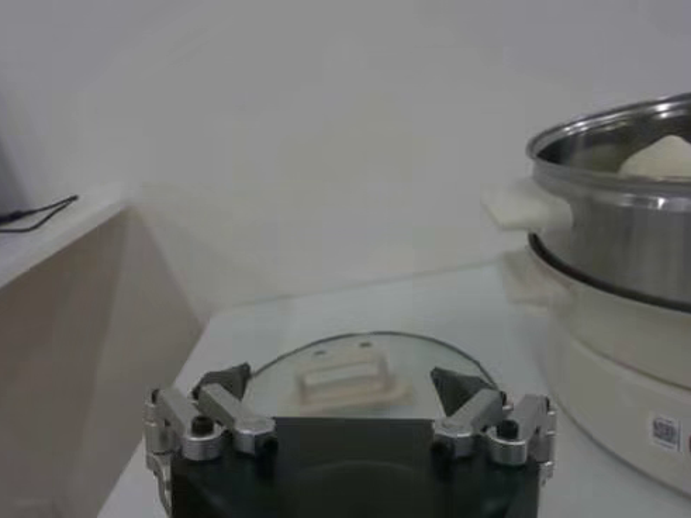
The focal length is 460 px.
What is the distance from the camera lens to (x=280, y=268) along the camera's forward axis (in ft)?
2.262

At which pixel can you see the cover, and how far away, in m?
(344, 377), 0.412 m

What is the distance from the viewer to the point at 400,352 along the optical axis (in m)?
0.517

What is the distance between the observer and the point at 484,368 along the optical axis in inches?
18.60

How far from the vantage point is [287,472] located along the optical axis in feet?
0.442

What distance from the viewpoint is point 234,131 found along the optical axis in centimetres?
61.6

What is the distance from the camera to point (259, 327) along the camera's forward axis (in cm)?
63.7

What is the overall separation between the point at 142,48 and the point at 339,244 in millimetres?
365

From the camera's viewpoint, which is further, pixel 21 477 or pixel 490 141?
pixel 21 477

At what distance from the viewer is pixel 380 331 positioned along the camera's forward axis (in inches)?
22.15

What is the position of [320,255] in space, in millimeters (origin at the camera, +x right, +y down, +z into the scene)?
(-38, -5, 680)

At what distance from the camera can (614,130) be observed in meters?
0.413

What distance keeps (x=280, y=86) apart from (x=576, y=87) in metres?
0.373

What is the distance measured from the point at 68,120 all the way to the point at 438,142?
1.653 ft

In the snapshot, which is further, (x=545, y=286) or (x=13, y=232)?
(x=13, y=232)

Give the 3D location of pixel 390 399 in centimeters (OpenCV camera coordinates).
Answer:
(3.9, 12.3, 41.0)

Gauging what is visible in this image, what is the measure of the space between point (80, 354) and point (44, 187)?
0.281 metres

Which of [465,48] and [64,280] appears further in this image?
[64,280]
